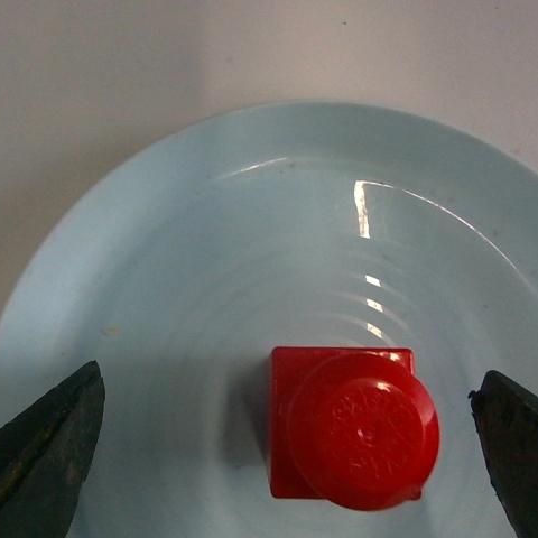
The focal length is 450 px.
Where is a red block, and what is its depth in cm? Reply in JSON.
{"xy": [353, 432], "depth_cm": 7.4}
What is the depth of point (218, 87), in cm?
16.5
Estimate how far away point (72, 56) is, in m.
0.169
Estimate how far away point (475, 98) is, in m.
0.165
